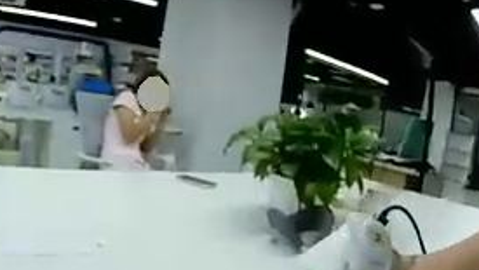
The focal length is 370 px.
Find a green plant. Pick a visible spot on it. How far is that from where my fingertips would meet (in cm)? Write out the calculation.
Where the fingertips would meet: pixel (180, 258), depth ~ 12.4 cm
Green plant: pixel (321, 152), depth ~ 80.7 cm
Ahead = object depth - fingertip depth = 80.7 - 12.4 = 68.3 cm
Right of the fingertips ~ 31.1 cm
Down from the fingertips ~ 3.3 cm
Distance = sqrt(ahead**2 + right**2 + down**2) = sqrt(68.3**2 + 31.1**2 + 3.3**2) = 75.1 cm
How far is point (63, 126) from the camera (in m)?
2.529
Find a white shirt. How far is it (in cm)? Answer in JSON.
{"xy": [124, 155], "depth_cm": 188.3}
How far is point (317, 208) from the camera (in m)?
0.794
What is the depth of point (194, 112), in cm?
322.4
